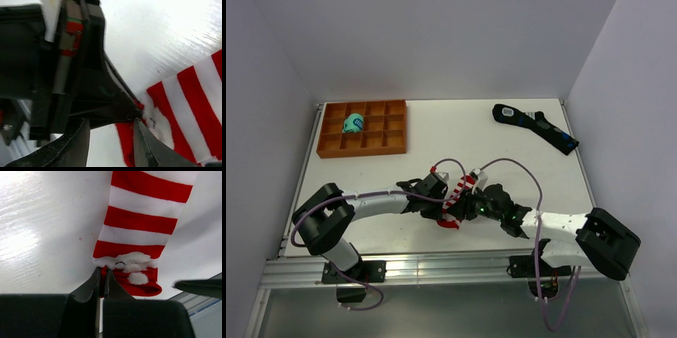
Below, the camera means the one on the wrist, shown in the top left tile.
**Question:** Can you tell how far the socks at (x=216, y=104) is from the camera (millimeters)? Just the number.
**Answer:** 178

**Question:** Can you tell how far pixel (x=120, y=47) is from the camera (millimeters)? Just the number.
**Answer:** 262

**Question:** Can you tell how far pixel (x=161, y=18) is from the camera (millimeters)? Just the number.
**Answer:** 229

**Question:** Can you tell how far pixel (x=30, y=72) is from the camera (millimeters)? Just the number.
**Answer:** 135

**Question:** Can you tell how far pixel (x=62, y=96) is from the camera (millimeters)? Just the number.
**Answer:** 146

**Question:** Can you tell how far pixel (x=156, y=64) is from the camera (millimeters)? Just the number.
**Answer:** 224

